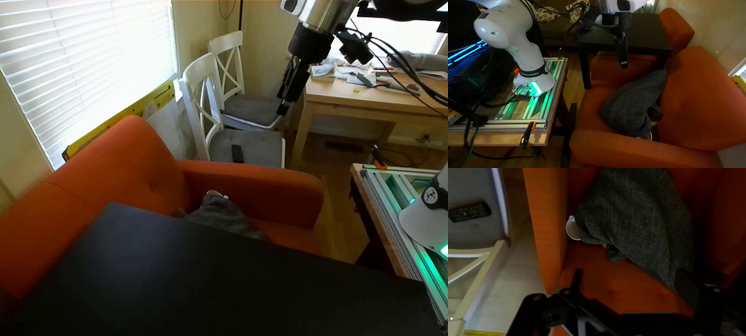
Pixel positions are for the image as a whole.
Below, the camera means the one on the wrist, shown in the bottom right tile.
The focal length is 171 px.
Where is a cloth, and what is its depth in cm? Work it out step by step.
Position in the image: (631, 210)
Edge pixels: (587, 191), (693, 241)
Apparent size = √((693 - 587)² + (241 - 191)²) = 117 px
Real size ≈ 38.8 cm
Depth = focal length × real size / apparent size = 171 × 38.8 / 117 = 56.7 cm
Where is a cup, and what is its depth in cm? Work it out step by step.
Position in the image: (571, 229)
Edge pixels: (568, 218), (575, 240)
Apparent size = √((575 - 568)² + (240 - 218)²) = 23 px
Real size ≈ 8.1 cm
Depth = focal length × real size / apparent size = 171 × 8.1 / 23 = 60.2 cm
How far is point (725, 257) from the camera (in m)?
0.582
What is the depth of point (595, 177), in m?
0.566
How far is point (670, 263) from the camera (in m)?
0.550
